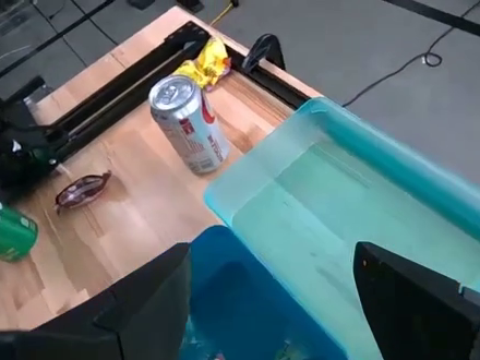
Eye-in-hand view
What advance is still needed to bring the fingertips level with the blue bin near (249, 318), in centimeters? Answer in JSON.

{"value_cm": 20.7}

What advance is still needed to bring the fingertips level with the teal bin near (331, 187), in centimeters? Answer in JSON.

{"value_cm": 30.7}

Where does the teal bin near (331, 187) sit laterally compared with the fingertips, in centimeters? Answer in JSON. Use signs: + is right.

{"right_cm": 9.3}

